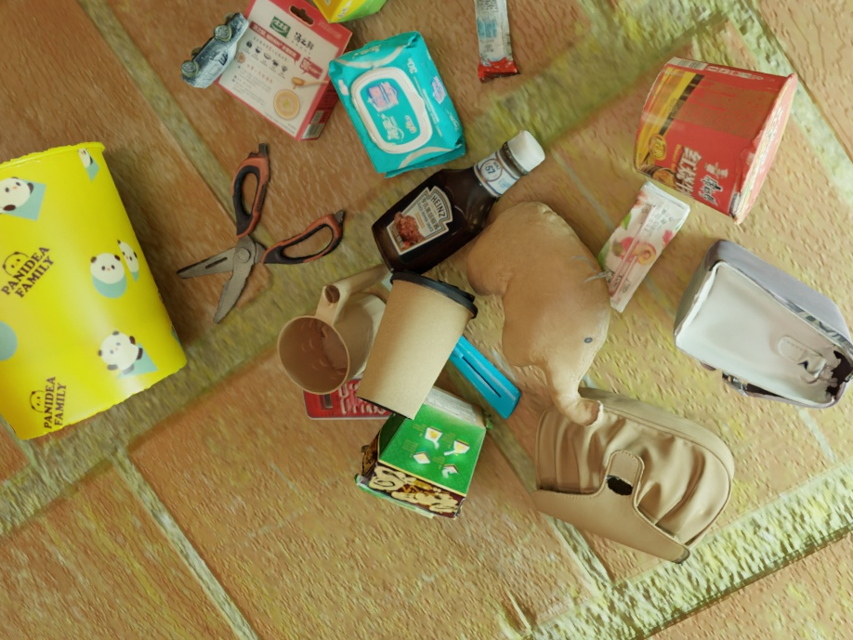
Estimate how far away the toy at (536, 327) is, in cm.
82.3
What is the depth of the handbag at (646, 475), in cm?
86.5
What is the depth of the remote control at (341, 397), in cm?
95.7
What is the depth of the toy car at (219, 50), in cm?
84.7
